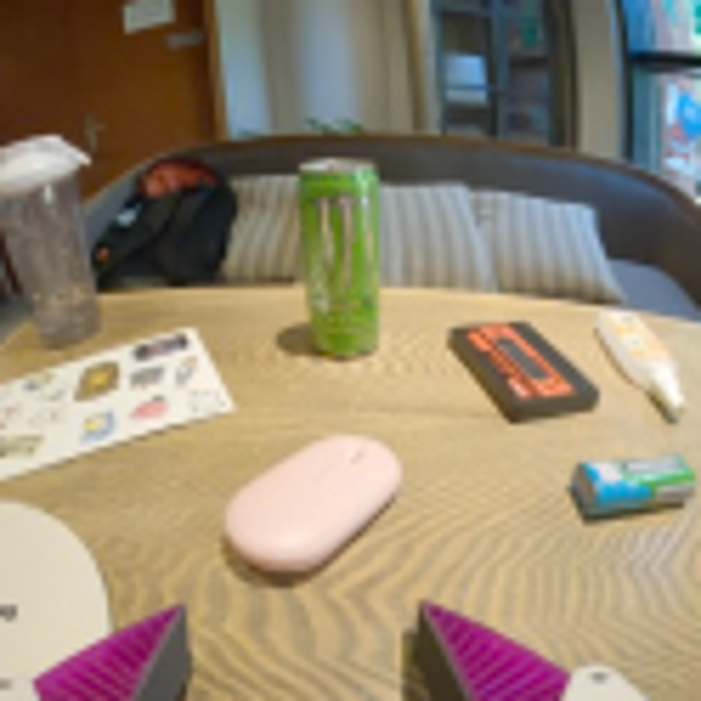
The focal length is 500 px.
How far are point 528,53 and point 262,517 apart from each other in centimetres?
273.3

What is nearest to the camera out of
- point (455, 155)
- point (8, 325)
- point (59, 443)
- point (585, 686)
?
point (585, 686)

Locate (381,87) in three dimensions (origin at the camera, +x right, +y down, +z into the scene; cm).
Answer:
(21.3, -148.0, 248.4)

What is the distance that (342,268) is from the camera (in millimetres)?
360

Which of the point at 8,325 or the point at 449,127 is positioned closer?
the point at 449,127

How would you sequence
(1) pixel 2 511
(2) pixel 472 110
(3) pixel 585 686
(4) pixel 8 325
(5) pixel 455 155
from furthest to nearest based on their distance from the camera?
(4) pixel 8 325 → (2) pixel 472 110 → (5) pixel 455 155 → (1) pixel 2 511 → (3) pixel 585 686

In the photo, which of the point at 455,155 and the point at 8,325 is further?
the point at 8,325

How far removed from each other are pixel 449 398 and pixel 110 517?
0.779ft

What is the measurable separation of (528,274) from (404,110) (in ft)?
6.273

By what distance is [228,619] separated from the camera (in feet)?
0.635

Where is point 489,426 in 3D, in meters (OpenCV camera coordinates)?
(0.093, 0.048, 0.319)

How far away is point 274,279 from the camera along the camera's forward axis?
3.857 feet

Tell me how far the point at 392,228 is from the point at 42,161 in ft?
2.846

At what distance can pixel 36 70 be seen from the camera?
2.328 metres

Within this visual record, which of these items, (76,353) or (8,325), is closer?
(76,353)

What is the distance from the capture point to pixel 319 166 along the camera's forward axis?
345 mm

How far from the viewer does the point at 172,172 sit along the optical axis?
1.364 metres

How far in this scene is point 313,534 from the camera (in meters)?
0.217

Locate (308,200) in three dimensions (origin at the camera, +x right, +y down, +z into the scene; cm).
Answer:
(-2.8, -10.9, 34.5)

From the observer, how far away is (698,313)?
0.988 meters

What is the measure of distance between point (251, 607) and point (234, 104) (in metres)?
2.839

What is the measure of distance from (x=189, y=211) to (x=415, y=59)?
1.672m

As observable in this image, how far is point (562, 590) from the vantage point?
0.203 meters
